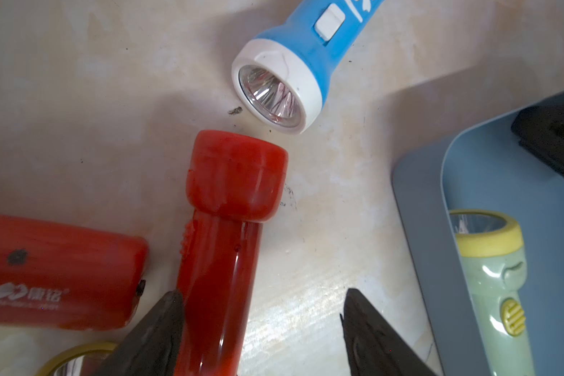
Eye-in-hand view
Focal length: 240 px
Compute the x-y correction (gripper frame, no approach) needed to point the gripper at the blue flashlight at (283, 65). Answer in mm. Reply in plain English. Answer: Aligning the claw with the blue flashlight at (283, 65) in the gripper's own frame takes 10 mm right and 79 mm up.
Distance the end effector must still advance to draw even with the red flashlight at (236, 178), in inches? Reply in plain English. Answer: The remaining forward travel before the fingers are even with the red flashlight at (236, 178) is 0.8 in.
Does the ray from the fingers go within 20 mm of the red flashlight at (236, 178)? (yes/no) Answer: No.
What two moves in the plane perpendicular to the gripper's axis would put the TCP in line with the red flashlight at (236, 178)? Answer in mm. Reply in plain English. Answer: The in-plane displacement from the gripper axis to the red flashlight at (236, 178) amounts to 9 mm left and 42 mm up.
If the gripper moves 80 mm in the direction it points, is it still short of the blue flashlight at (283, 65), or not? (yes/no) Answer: No.
